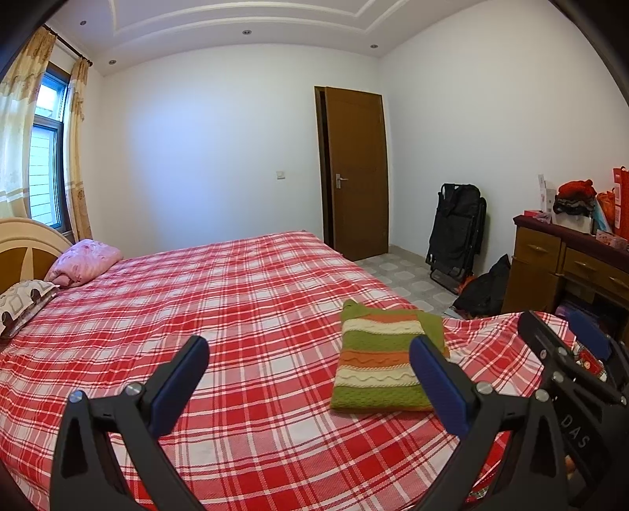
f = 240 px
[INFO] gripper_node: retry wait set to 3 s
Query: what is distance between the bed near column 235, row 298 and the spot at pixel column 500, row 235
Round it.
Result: 6 ft
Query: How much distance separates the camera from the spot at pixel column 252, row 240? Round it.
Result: 5 ft
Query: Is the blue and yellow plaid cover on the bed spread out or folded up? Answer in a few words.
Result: Spread out, but it's red and white.
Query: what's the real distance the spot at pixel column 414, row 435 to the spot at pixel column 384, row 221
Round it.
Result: 9 ft
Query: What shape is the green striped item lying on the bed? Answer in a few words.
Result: Roughly square
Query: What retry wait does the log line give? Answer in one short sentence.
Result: The retry wait is 3 s.
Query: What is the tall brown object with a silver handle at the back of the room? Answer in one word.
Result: Door
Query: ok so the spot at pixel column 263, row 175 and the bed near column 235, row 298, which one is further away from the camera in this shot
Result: the spot at pixel column 263, row 175
